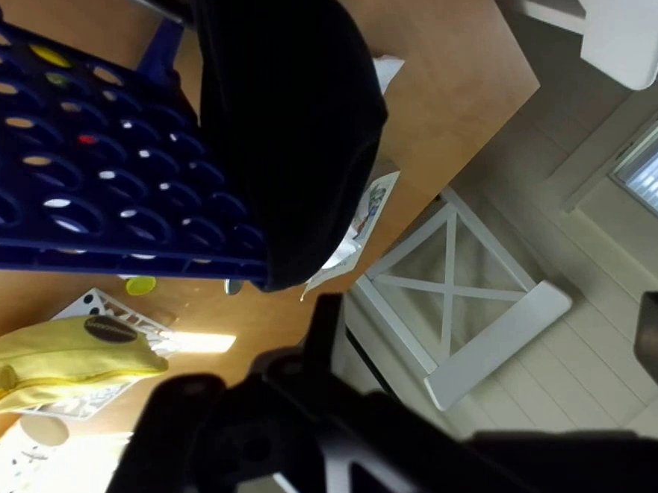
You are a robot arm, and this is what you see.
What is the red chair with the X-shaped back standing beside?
The chair is white, not red; it is beside the table.
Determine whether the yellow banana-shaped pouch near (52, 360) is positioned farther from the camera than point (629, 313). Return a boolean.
False
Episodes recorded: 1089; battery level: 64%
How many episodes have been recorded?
1089 episodes
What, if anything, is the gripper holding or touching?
It does not clearly appear to be holding anything.
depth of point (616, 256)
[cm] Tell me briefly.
It's 134.5 cm away.
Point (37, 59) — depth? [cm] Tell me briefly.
Around 33.2 cm.
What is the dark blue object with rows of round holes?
It appears to be the upright grid of a disc-dropping game such as Connect Four.
